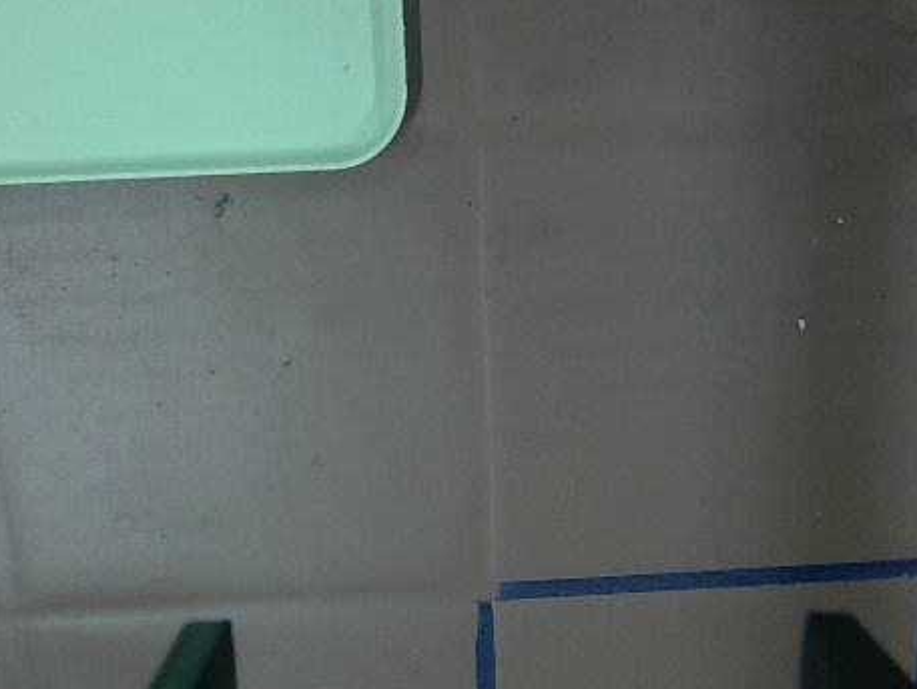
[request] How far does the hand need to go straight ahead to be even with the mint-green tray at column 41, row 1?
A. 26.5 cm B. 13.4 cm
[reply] A. 26.5 cm
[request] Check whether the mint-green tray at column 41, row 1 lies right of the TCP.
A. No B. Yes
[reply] A. No
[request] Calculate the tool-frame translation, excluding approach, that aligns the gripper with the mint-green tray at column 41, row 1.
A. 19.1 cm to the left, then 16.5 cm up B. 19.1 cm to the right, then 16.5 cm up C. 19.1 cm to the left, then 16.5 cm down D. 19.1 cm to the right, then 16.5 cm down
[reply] A. 19.1 cm to the left, then 16.5 cm up
